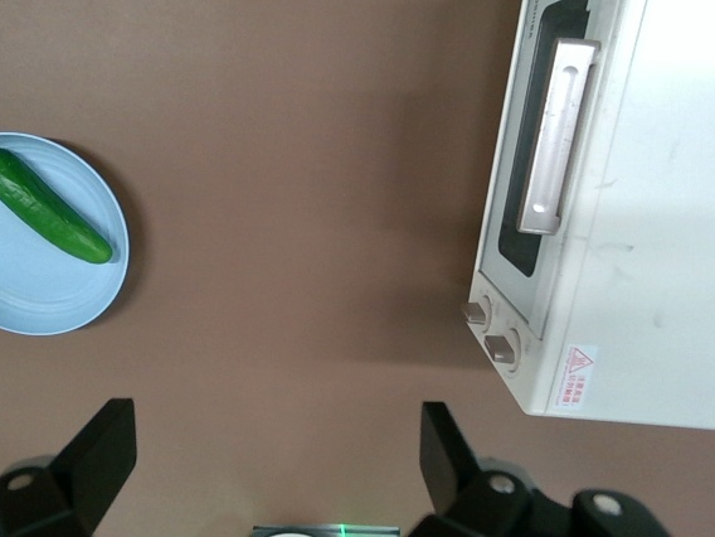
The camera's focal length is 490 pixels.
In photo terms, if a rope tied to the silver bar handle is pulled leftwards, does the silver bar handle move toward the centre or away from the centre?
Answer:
toward the centre
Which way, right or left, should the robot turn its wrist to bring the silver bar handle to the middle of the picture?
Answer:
right
